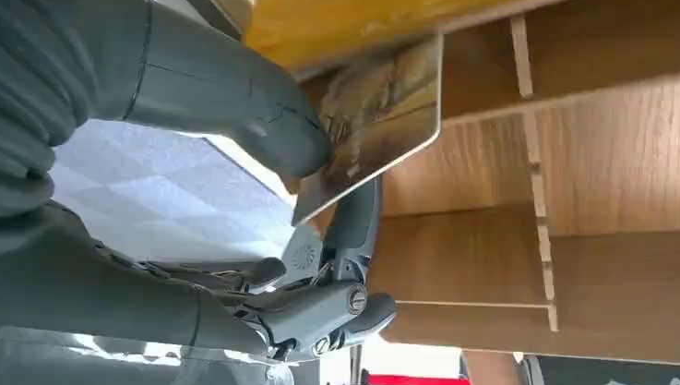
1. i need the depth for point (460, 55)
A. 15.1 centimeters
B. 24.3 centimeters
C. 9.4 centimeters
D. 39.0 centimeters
A
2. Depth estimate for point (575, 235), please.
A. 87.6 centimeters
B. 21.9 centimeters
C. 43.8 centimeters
B
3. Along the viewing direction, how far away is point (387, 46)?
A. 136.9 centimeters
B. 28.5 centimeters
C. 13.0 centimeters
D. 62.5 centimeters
C
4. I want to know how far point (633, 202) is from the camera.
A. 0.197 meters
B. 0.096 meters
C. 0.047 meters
A
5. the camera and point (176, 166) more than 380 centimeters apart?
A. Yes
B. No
B
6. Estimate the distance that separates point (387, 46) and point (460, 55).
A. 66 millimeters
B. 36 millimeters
B
